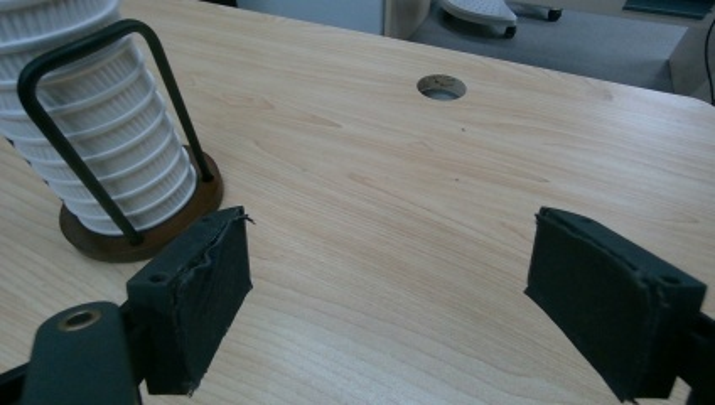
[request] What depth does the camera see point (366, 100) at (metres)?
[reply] 0.354 metres
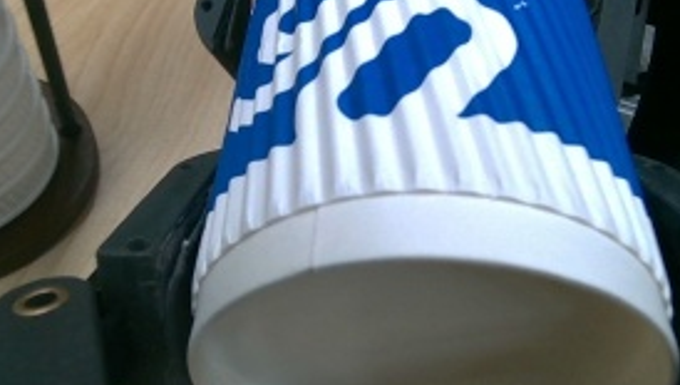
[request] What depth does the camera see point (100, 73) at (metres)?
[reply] 0.273 metres
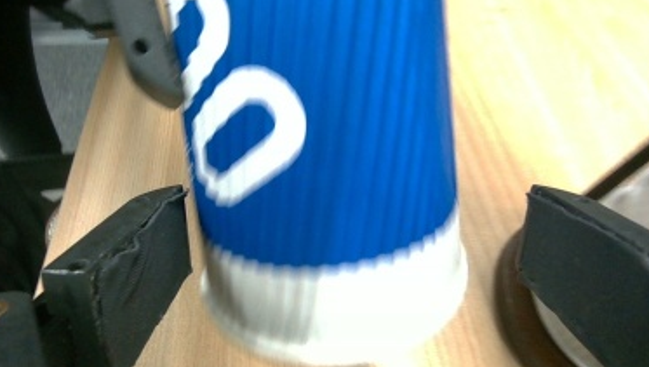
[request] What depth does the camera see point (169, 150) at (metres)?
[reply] 0.221 metres
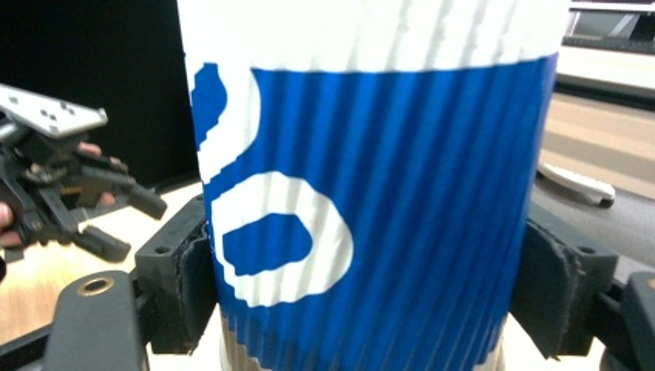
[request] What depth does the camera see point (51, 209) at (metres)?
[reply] 0.273 metres
